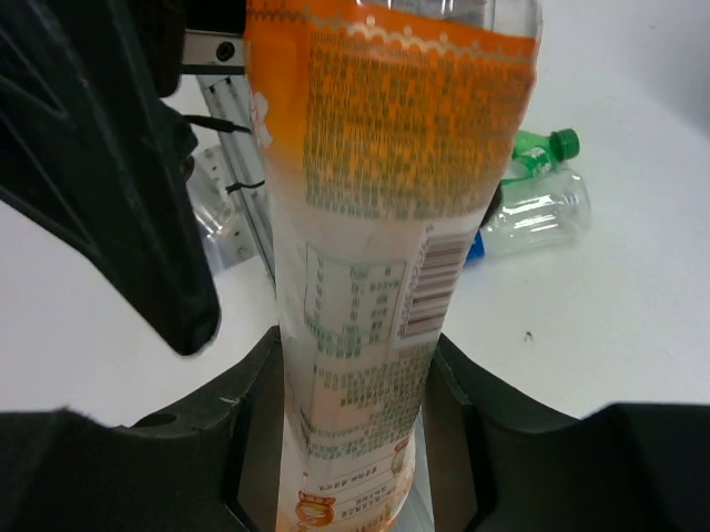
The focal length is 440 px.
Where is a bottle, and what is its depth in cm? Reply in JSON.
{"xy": [546, 211], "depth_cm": 39.6}
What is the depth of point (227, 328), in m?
0.457
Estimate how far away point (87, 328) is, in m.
0.504
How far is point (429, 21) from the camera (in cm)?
7.2
